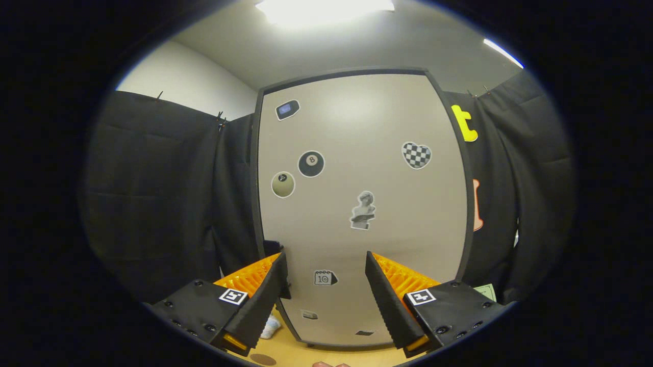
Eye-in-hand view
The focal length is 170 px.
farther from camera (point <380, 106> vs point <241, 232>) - Point <241, 232>
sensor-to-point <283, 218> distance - 28 centimetres
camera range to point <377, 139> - 25 centimetres
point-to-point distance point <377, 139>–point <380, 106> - 8 centimetres
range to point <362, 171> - 25 centimetres
